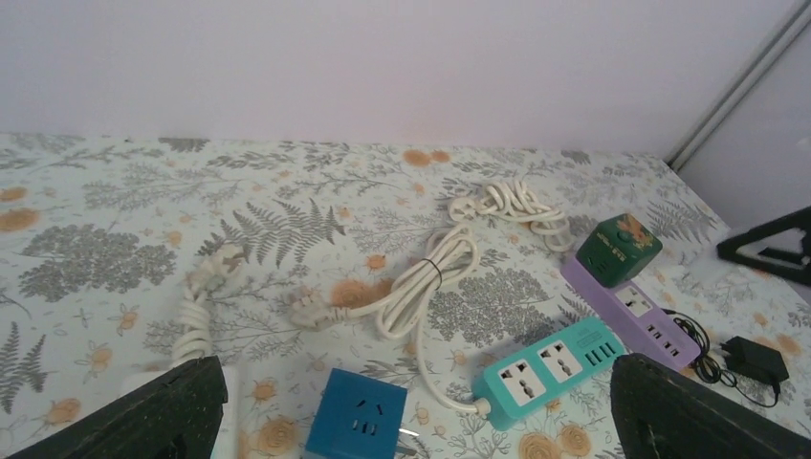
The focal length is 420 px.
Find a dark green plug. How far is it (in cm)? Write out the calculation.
Pixel: (621, 248)
Endpoints: (592, 274), (641, 225)
Size in pixels = √((641 - 592)² + (274 - 225)²) = 69 px
True size ≈ 7.6 cm
Distance = focal length · true size / size in pixels = 420 · 7.6 / 69 = 46.3 cm
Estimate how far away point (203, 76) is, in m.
0.475
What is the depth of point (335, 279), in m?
0.431
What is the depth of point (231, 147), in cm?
53.6
